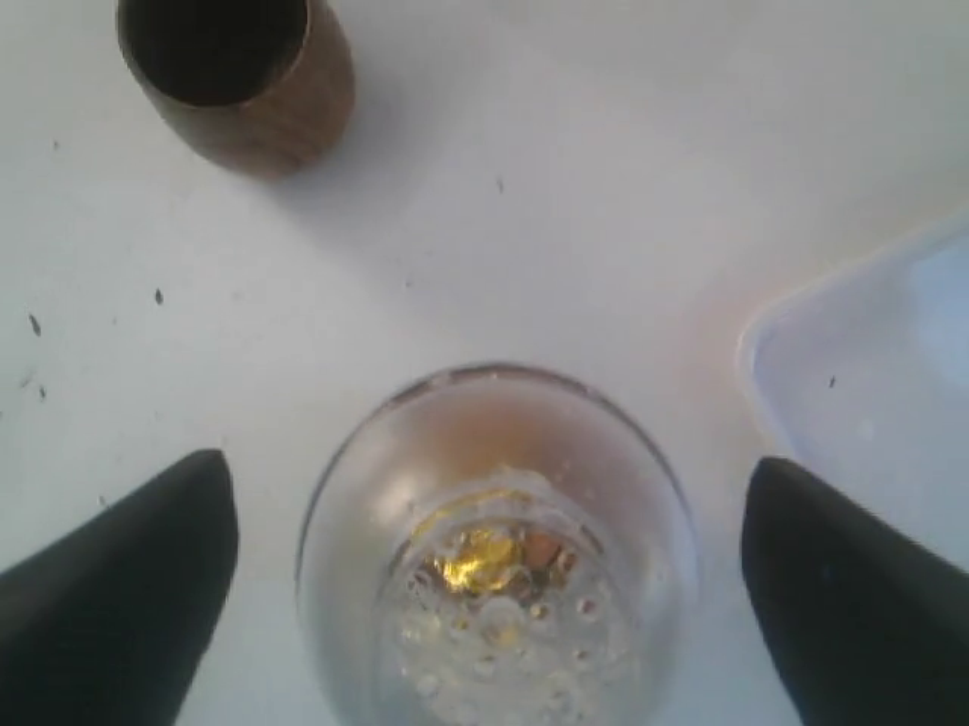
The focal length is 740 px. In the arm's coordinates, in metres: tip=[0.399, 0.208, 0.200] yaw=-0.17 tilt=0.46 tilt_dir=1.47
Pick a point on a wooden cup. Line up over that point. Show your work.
Wooden cup: at (233, 52)
Spot straight below the gripper: (493, 459)
Gap right in the picture ≈ -0.102 m
Gap up in the picture ≈ 0.154 m
Picture right, in the arm's axes = (cos(yaw), sin(yaw)) = (cos(-0.17), sin(-0.17)) = (0.986, -0.169)
Picture up, in the arm's axes = (-sin(yaw), cos(yaw)) = (0.169, 0.986)
Move = gap right × picture right + gap up × picture up = -0.102 × (0.986, -0.169) + 0.154 × (0.169, 0.986) = (-0.075, 0.169) m
Target = tip + move = (0.399, 0.208) + (-0.075, 0.169) = (0.324, 0.377) m
Distance to move = √((-0.075)² + 0.169²) = 0.185 m
Lined up before the move (within 0.02 m)? 0.185 ≥ 0.02, so no
